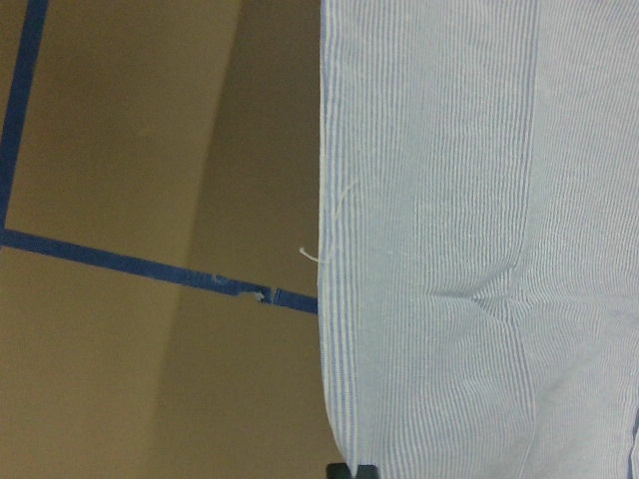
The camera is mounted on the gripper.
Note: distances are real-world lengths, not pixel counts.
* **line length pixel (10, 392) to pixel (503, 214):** 0.290 m
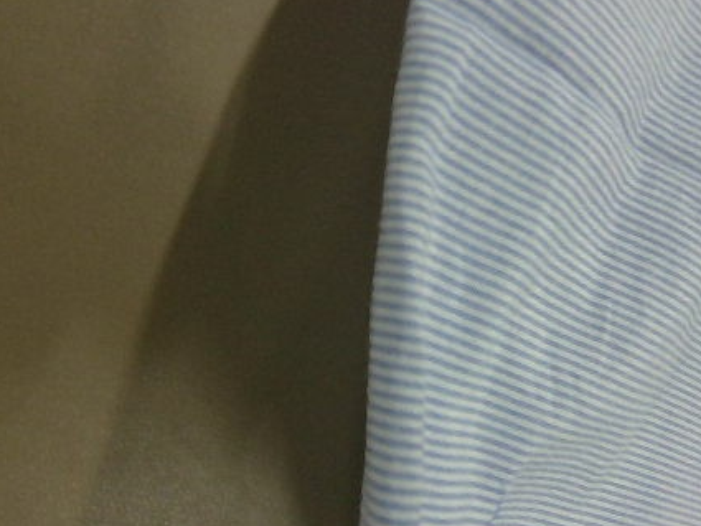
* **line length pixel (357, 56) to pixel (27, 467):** 0.112 m
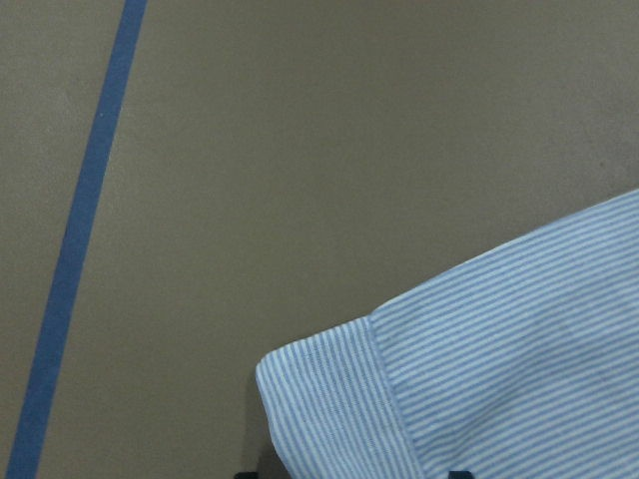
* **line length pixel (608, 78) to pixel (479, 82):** 0.057 m
